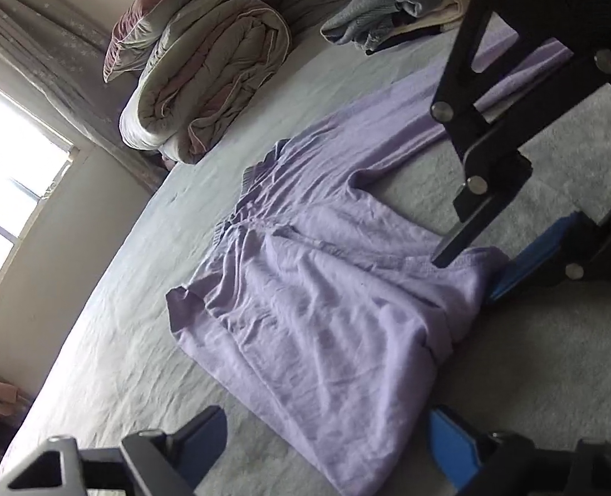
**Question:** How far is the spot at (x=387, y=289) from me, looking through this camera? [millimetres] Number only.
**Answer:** 189

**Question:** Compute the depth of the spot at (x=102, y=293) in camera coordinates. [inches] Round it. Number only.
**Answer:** 43

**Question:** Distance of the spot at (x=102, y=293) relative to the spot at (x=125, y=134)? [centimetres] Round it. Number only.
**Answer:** 60

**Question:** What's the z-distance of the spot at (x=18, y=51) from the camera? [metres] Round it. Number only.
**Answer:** 1.82

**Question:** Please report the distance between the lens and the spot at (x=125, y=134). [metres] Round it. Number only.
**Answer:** 1.35

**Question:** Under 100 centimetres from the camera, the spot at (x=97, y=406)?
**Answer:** Yes.

